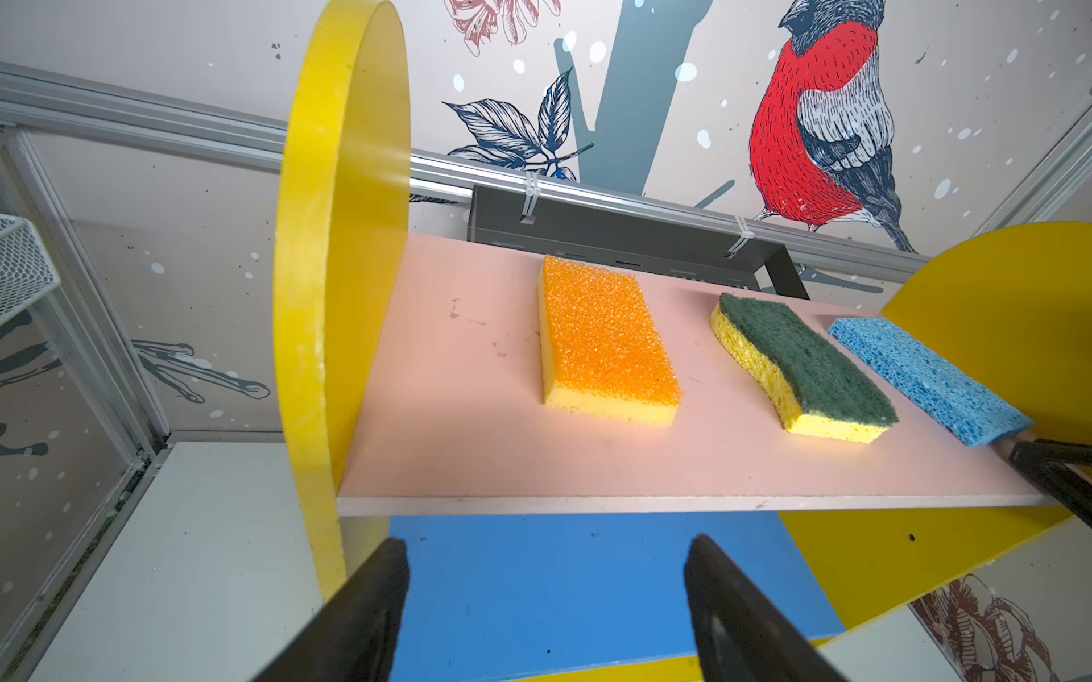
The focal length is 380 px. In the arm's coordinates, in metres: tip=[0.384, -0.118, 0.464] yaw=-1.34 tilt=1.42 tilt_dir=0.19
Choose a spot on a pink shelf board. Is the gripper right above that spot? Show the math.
Pink shelf board: at (460, 446)
Where the gripper would land: (507, 627)
Gap right in the picture ≈ -0.025 m
Gap up in the picture ≈ 0.060 m
Picture right, in the arm's axes = (cos(yaw), sin(yaw)) = (cos(-1.34), sin(-1.34)) = (0.229, -0.973)
Picture up, in the arm's axes = (-sin(yaw), cos(yaw)) = (0.973, 0.229)
Move = gap right × picture right + gap up × picture up = -0.025 × (0.229, -0.973) + 0.060 × (0.973, 0.229) = (0.053, 0.038) m
Target = tip + move = (0.384, -0.118) + (0.053, 0.038) = (0.437, -0.080) m
Length of the move = √(0.053² + 0.038²) = 0.065 m
Lined up (within 0.02 m)? 0.065 ≥ 0.02, so no
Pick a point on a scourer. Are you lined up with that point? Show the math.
Scourer: at (961, 403)
Where the gripper would land: (507, 627)
Gap right in the picture ≈ 0.320 m
Gap up in the picture ≈ 0.148 m
Picture right, in the arm's axes = (cos(yaw), sin(yaw)) = (cos(-1.34), sin(-1.34)) = (0.229, -0.973)
Picture up, in the arm's axes = (-sin(yaw), cos(yaw)) = (0.973, 0.229)
Move = gap right × picture right + gap up × picture up = 0.320 × (0.229, -0.973) + 0.148 × (0.973, 0.229) = (0.217, -0.277) m
Target = tip + move = (0.384, -0.118) + (0.217, -0.277) = (0.601, -0.395) m
Length of the move = √(0.217² + (-0.277)²) = 0.352 m
Lined up (within 0.02 m)? 0.352 ≥ 0.02, so no
